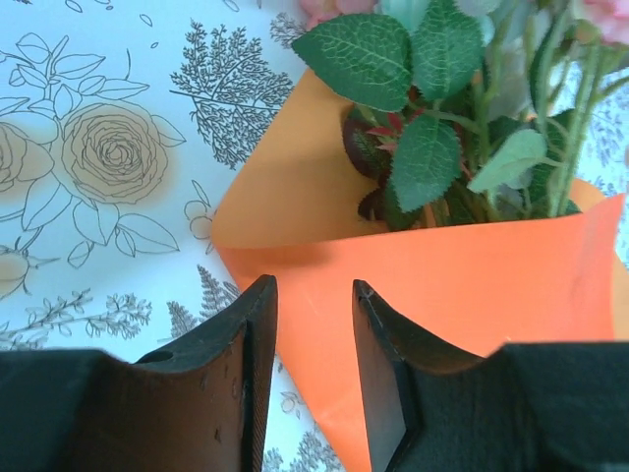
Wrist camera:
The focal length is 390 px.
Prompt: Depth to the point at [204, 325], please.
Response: 9.6 centimetres or so.

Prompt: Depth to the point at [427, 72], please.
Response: 15.0 centimetres or so.

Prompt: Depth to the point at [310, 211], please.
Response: 19.9 centimetres or so.

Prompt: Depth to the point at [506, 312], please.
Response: 19.4 centimetres or so.

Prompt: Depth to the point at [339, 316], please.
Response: 18.0 centimetres or so.

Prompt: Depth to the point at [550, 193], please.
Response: 18.6 centimetres or so.

